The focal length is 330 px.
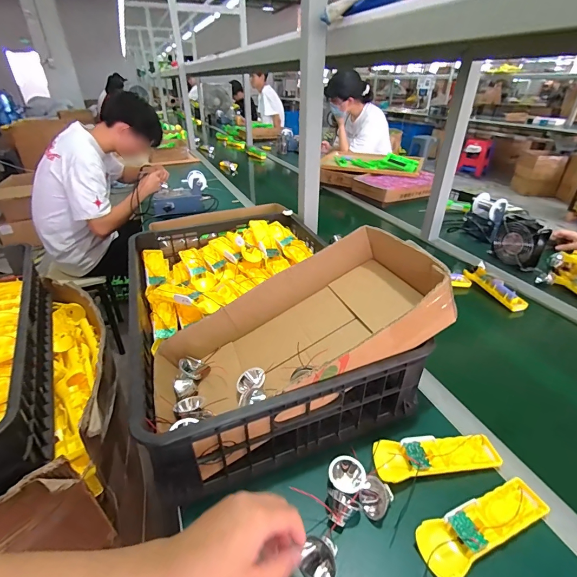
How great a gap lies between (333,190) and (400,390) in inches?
43.64

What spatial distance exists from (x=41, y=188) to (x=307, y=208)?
1.04 m

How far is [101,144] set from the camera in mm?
1304

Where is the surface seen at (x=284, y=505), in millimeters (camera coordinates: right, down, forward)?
(-3, 205, 314)

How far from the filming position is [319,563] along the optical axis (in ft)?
1.16

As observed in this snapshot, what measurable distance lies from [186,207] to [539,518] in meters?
1.21

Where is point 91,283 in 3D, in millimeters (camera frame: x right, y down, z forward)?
(-811, -19, 1370)

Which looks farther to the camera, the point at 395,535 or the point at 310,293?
the point at 310,293

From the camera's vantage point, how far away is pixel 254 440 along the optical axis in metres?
0.41

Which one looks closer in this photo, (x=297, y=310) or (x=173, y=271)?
(x=297, y=310)

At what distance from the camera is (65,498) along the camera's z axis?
1.464ft

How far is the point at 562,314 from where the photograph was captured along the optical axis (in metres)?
0.75

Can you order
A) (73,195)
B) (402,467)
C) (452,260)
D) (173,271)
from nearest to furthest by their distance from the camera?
(402,467) < (173,271) < (452,260) < (73,195)

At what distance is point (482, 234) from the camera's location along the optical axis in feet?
3.36

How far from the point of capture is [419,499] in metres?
0.41

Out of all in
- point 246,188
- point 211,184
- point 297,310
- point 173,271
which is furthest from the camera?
point 246,188

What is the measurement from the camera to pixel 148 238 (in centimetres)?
78.8

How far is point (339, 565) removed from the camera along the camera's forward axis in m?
0.36

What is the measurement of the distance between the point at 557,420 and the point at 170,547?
4.608 ft

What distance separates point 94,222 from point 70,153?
9.83 inches

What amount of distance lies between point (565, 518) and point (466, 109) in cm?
87.2

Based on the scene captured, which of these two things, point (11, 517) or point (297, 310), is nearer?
point (11, 517)

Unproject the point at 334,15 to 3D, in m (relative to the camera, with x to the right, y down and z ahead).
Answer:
(0.080, -0.478, 0.582)
